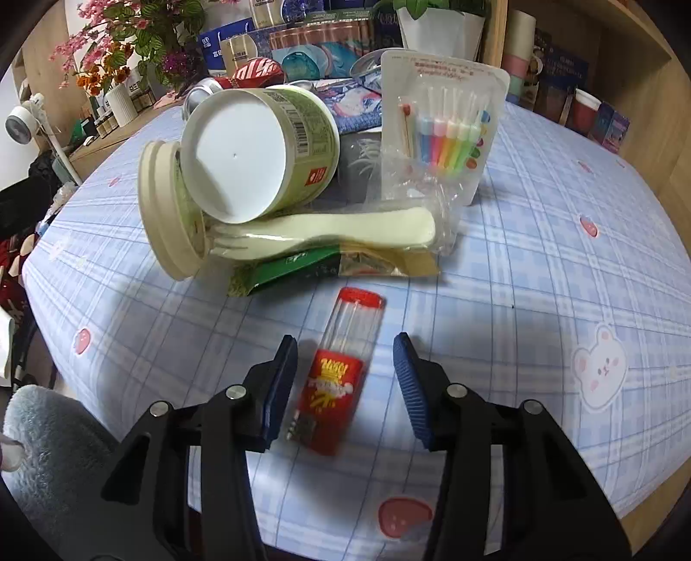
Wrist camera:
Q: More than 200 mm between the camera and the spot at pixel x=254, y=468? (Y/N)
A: N
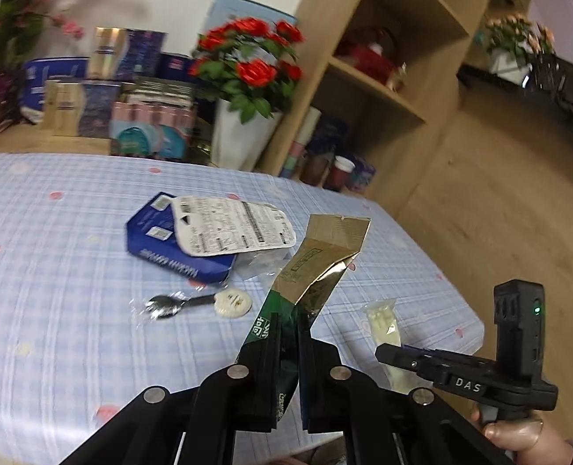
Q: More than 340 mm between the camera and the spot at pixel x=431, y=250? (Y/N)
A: Y
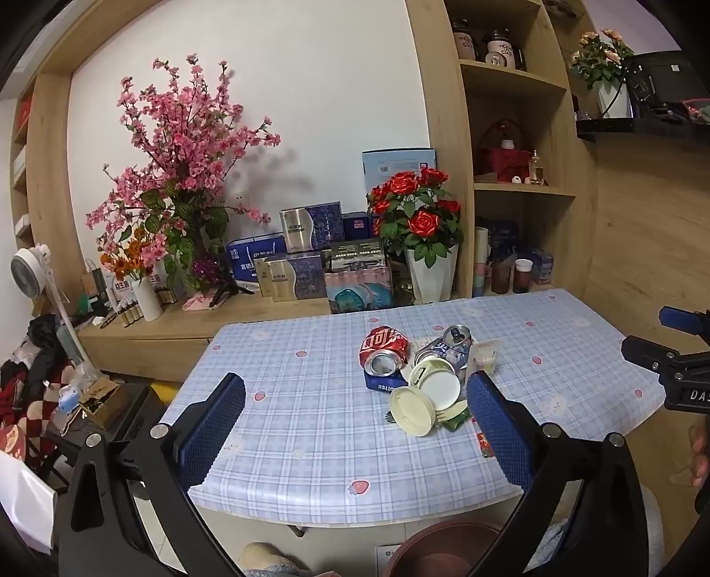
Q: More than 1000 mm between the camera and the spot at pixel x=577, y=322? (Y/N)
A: N
